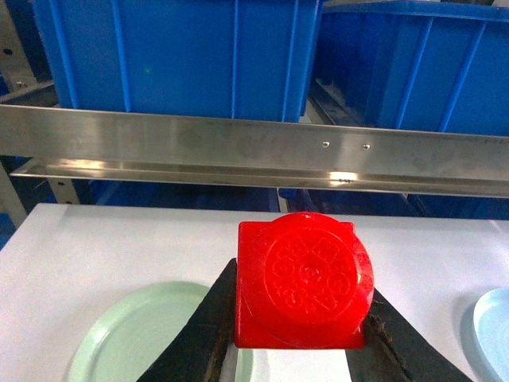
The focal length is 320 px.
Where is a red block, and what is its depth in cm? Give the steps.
Pixel: (305, 270)
Edge pixels: (303, 347), (307, 212)
Apparent size = √((307 − 303)² + (347 − 212)²) = 135 px
Physical size ≈ 3.0 cm
Depth = focal length × physical size / apparent size = 320 × 3.0 / 135 = 7.1 cm
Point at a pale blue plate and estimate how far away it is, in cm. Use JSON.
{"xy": [491, 306], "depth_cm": 42.9}
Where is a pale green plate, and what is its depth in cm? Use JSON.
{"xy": [130, 336], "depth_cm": 35.6}
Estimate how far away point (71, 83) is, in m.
0.386
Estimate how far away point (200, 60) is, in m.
0.378
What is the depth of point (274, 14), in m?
0.357
